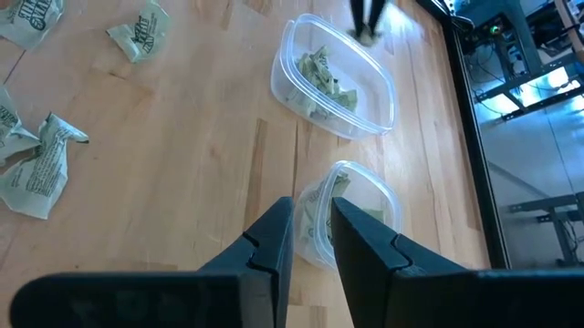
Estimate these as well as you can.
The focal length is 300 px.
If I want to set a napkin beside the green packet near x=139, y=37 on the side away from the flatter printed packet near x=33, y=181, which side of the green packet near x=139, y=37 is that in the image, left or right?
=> right
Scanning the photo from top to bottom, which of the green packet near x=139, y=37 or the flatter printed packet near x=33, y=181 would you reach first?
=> the green packet
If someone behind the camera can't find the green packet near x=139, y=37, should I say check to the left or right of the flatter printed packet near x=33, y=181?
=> right
